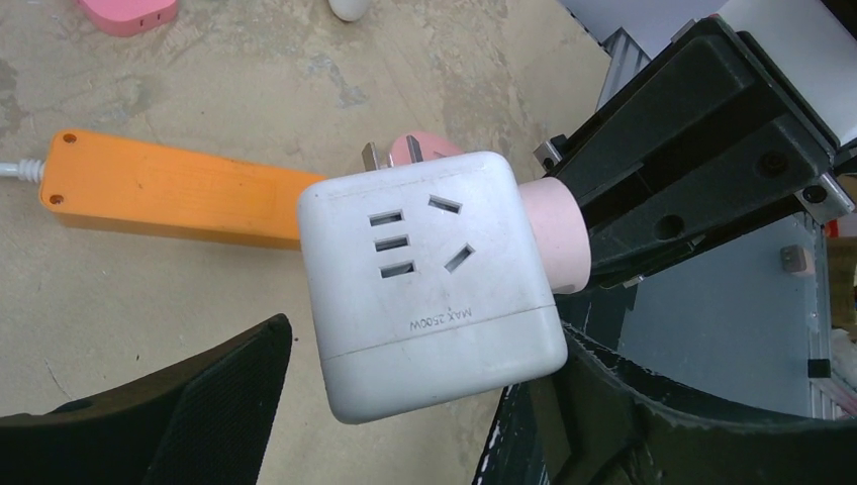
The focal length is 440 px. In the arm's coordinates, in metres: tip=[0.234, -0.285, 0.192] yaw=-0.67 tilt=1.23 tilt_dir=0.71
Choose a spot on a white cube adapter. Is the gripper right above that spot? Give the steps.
White cube adapter: pixel (439, 328)
Going straight down, the gripper lands at: (298, 359)
Error right in the picture ≈ -0.018 m (measured parallel to the ground, though from here the point appears right of the landing spot)
Error up in the picture ≈ -0.012 m (measured parallel to the ground, though from here the point appears above the landing spot)
Picture right, in the arm's axes = (cos(yaw), sin(yaw)) = (cos(-0.67), sin(-0.67)) = (0.784, -0.621)
Picture up, in the arm's axes = (-sin(yaw), cos(yaw)) = (0.621, 0.784)
Move = error right · picture right + error up · picture up = -0.018 · (0.784, -0.621) + (-0.012) · (0.621, 0.784) = (-0.022, 0.002) m
New position = tip + move = (0.234, -0.285) + (-0.022, 0.002) = (0.212, -0.283) m
Distance to move = √((-0.022)² + 0.002²) = 0.022 m
Lined up (within 0.02 m)? 0.022 ≥ 0.02, so no
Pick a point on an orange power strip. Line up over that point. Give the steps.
Orange power strip: pixel (126, 186)
Going straight down, the gripper lands at: (298, 359)
Error right in the picture ≈ -0.114 m
Error up in the picture ≈ 0.088 m
Picture right, in the arm's axes = (cos(yaw), sin(yaw)) = (cos(-0.67), sin(-0.67)) = (0.784, -0.621)
Picture up, in the arm's axes = (-sin(yaw), cos(yaw)) = (0.621, 0.784)
Move = error right · picture right + error up · picture up = -0.114 · (0.784, -0.621) + 0.088 · (0.621, 0.784) = (-0.035, 0.140) m
New position = tip + move = (0.234, -0.285) + (-0.035, 0.140) = (0.199, -0.145) m
Distance to move = √((-0.035)² + 0.140²) = 0.144 m
Lined up to begin with (within 0.02 m)? 0.144 ≥ 0.02, so no
